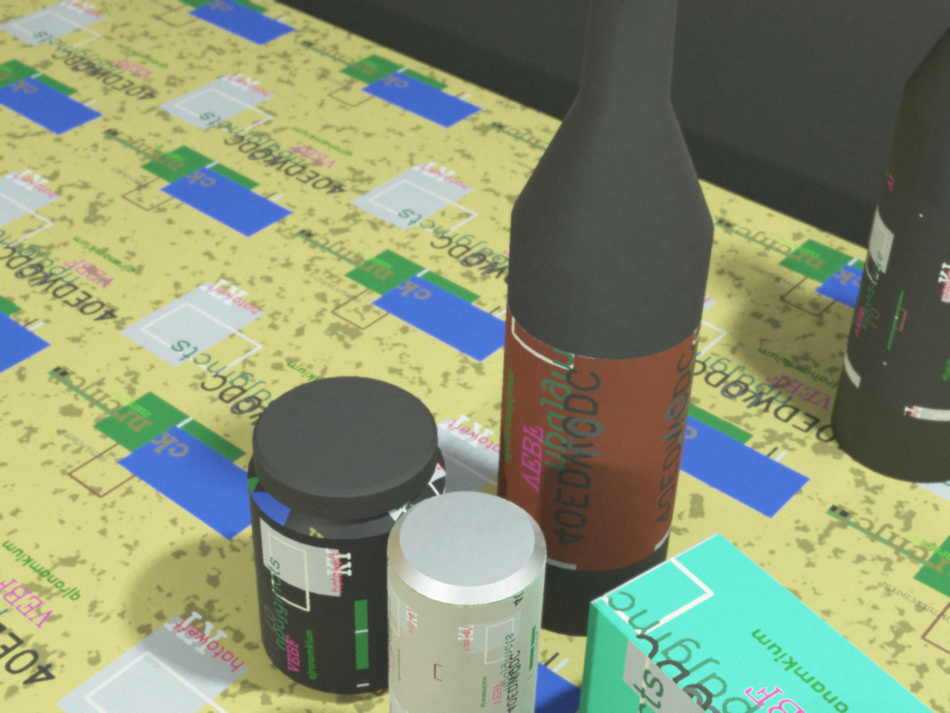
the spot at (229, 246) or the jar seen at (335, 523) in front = The jar seen at (335, 523).
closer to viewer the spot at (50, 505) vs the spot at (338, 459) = The spot at (338, 459).
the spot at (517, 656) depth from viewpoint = 20 in.
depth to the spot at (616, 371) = 22 in.
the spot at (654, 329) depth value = 22 in.
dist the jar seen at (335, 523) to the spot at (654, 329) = 5 in.
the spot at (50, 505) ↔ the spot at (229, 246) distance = 9 in.
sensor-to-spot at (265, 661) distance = 25 in.
